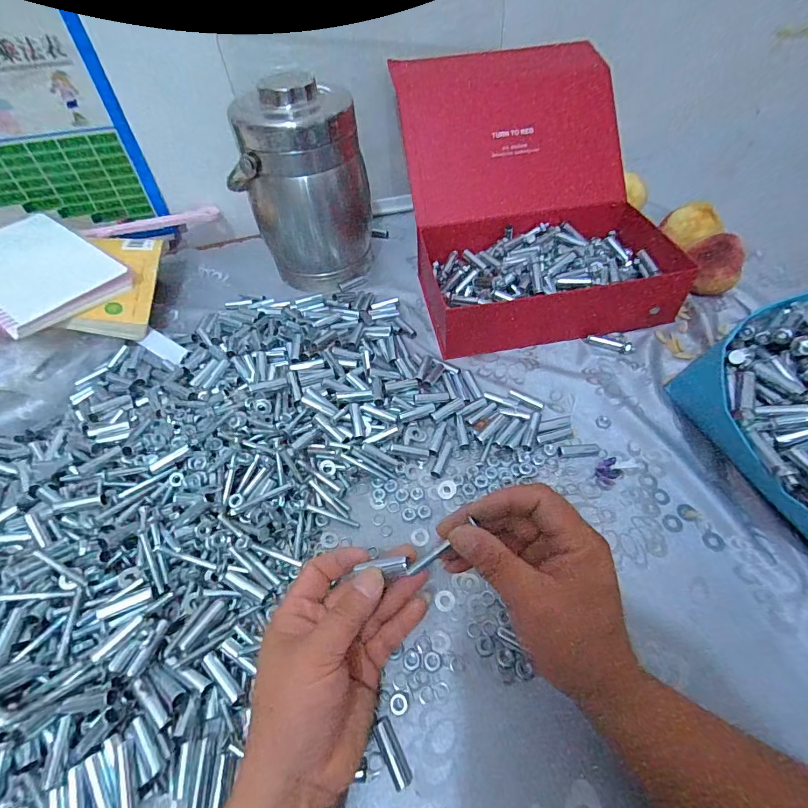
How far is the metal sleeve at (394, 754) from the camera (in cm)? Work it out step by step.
Edges: (377, 719), (407, 787)
Real size ≈ 5.0 cm
Apparent size = √((407 - 377)² + (787 - 719)²) = 74 px
Focal length ≈ 420 px
Distance = focal length × real size / apparent size = 420 × 5.0 / 74 = 28.4 cm
